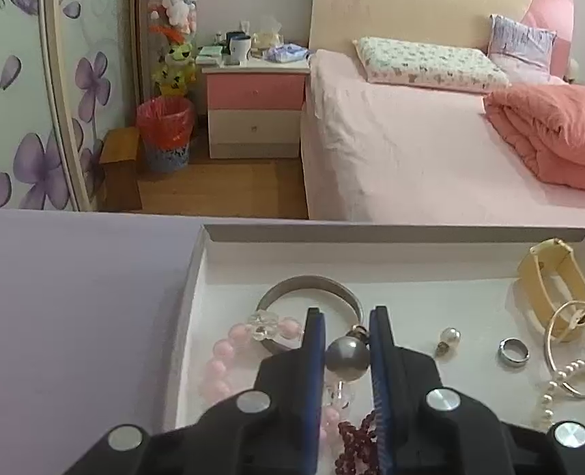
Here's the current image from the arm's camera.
> How far does the pearl earring at pixel (448, 340) lie from the point of view of this shot? Use a full sentence.
Relative to the camera, the pearl earring at pixel (448, 340) sits at a depth of 24.4 cm.
> Tell me how much more distant point (403, 46) is than the bed at pixel (418, 142). Use a full sentence.
The range offset of point (403, 46) beyond the bed at pixel (418, 142) is 55.5 cm.
> Is it the lilac tabletop at pixel (8, 320) or point (11, 177) that's closer to the camera? Use a full sentence.
Looking at the lilac tabletop at pixel (8, 320) and point (11, 177), the camera sits closer to the lilac tabletop at pixel (8, 320).
> The white tray at pixel (203, 265) is how far from the camera? Use a full sentence.
The photo places the white tray at pixel (203, 265) at a depth of 27.6 cm.
> Depth-wise, which is further back, point (342, 295) or point (575, 94)? Use a full sentence.
When point (342, 295) and point (575, 94) are compared by camera distance, the farther is point (575, 94).
> Is point (422, 410) in front of point (581, 75), as seen from the camera?
Yes
> What depth would a depth sensor at the camera report for point (320, 236)? Tell me briefly.
In camera coordinates, point (320, 236) has a depth of 29.8 cm.
